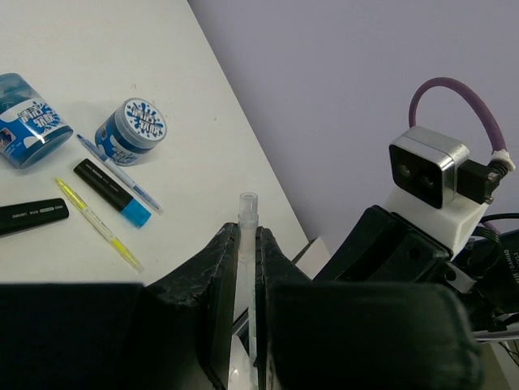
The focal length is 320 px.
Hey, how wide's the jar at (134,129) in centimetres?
About 6.0 cm

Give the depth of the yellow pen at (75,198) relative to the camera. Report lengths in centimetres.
About 35.8 cm

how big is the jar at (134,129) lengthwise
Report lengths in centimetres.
About 8.6 cm

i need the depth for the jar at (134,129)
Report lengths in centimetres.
About 38.0 cm

